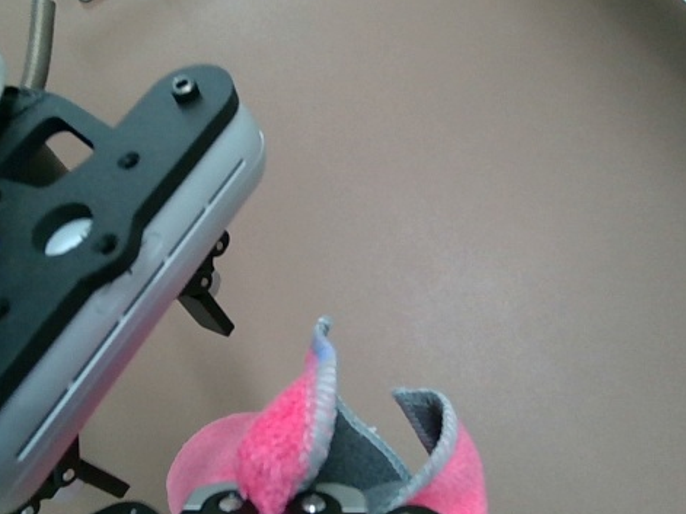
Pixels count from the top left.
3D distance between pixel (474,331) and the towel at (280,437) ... 38.1 centimeters.
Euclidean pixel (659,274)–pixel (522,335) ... 12.8 centimeters.
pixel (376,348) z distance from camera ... 49.6 centimeters.
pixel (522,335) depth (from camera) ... 48.4 centimeters.
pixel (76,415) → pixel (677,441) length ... 45.7 centimeters.
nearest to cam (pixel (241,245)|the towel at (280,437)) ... The towel at (280,437).
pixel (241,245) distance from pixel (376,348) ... 16.5 centimeters.
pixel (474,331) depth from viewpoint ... 49.0 centimeters.
